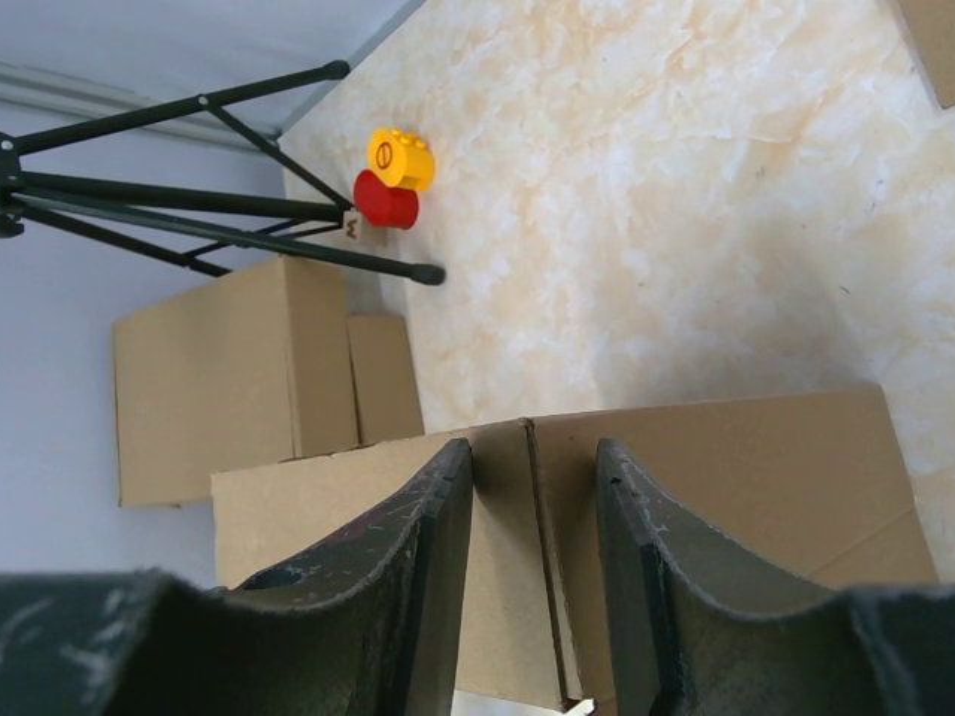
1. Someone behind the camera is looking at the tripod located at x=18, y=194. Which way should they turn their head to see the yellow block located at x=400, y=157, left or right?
Right
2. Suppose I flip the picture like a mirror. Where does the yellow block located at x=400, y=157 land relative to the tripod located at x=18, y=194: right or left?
Left
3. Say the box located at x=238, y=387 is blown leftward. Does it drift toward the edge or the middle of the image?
The edge
